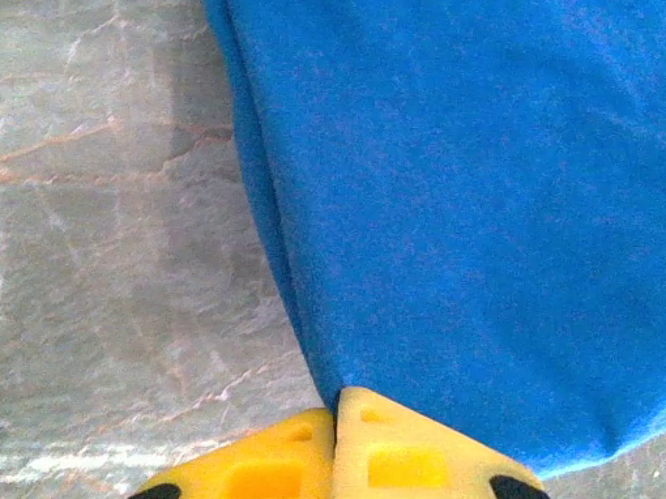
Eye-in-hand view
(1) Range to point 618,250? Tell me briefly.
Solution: The depth is 0.199 m.
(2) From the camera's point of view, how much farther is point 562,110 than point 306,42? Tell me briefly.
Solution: That's about 0.043 m.
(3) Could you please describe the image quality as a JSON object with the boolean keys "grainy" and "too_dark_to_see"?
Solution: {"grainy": true, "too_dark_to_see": false}
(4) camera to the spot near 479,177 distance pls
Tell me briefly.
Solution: 0.191 m from the camera.
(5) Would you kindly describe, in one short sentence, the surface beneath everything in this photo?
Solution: It is a greyish, stone-look surface with pale and rusty-coloured veins.
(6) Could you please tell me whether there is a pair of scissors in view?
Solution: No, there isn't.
